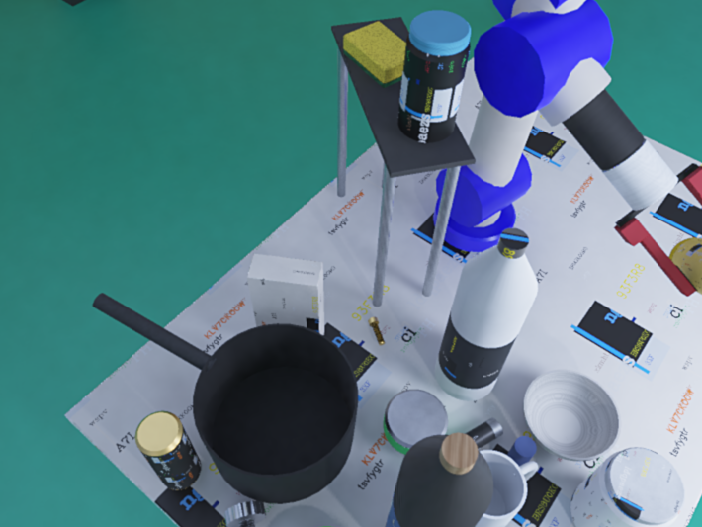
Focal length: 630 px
Q1. How far off is the box at (287, 292) from whoever took this picture (meters)? Leave out the unit.
A1. 0.806

Q2. How far off is the spot at pixel (620, 11) from whoever took this picture (meters)? Leave out the unit.
A2. 2.576

Q3. How far off is the spot at pixel (233, 451) from whoever took this picture (meters)? Leave out the unit.
A3. 0.831

Q4. How far off is the bottle at (437, 498) from whoever took this picture (meters)? Leave out the unit.
A4. 0.550

Q5. How far off is the battery at (485, 432) from whoever took this picture (meters)? Leave out the unit.
A5. 0.831

